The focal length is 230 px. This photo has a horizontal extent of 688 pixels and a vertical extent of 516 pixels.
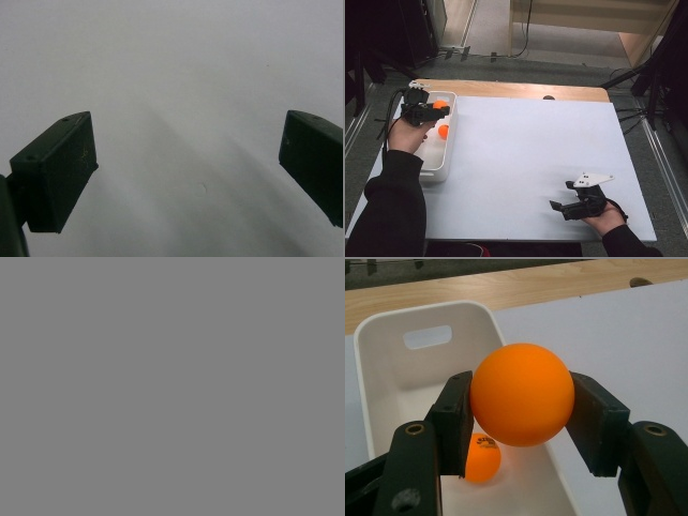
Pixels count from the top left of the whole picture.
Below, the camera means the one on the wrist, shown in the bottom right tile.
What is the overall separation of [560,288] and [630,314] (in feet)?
0.378

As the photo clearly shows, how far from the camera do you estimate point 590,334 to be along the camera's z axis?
321 millimetres

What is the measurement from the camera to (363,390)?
0.130 metres

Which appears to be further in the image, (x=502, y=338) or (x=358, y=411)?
(x=358, y=411)

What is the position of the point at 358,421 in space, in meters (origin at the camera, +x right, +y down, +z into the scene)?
(-0.153, 0.033, 0.211)

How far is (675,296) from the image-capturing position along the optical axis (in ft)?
1.292

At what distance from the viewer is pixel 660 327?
1.159ft

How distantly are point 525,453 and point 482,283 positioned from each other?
11.52 inches

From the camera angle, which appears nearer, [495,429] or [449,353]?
[495,429]

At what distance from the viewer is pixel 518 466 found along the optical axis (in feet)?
0.677

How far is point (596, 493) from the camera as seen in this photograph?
0.225m

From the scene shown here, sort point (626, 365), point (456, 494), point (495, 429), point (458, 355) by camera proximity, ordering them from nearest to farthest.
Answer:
point (495, 429)
point (456, 494)
point (458, 355)
point (626, 365)

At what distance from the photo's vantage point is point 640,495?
6.8 cm

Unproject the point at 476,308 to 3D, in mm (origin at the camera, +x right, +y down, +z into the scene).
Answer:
(-32, -63, 183)

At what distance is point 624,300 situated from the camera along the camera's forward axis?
368 millimetres

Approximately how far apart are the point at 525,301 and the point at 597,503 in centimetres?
28.7

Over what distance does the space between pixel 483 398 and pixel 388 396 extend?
15.7 cm
